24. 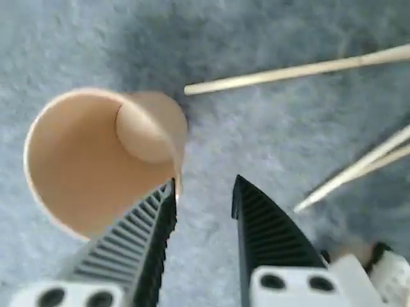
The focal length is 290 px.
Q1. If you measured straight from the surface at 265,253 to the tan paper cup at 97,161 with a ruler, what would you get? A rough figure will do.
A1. 13 cm

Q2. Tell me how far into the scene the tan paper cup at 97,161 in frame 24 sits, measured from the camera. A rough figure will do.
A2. 18 cm

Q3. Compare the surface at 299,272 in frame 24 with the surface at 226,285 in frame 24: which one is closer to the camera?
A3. The surface at 299,272 in frame 24

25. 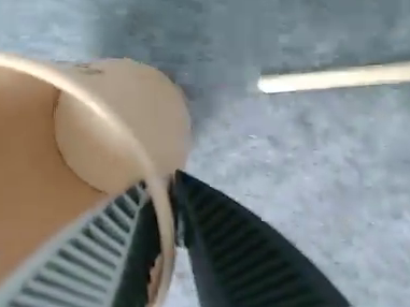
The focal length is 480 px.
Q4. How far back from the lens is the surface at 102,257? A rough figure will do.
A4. 10 cm

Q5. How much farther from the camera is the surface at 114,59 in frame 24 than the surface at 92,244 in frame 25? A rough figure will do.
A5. 10 cm

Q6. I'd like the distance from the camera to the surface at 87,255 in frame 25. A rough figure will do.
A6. 10 cm

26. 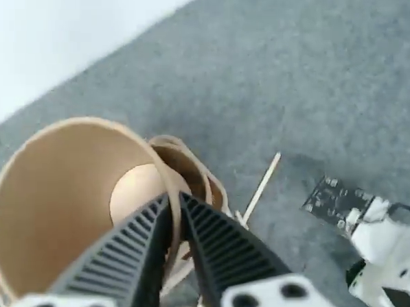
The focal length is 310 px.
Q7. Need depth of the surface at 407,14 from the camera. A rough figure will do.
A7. 46 cm

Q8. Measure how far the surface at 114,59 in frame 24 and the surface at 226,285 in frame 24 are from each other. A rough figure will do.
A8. 20 cm

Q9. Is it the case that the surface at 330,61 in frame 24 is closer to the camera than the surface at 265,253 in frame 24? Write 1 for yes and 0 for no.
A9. 0

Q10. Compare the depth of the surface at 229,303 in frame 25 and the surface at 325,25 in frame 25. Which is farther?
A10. The surface at 325,25 in frame 25

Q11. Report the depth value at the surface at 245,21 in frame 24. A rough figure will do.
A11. 18 cm

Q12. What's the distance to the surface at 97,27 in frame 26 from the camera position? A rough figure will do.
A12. 43 cm

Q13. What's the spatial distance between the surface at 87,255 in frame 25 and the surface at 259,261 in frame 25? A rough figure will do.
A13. 3 cm

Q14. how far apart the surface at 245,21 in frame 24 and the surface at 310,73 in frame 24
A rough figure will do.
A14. 5 cm

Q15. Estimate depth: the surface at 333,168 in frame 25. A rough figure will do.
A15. 19 cm

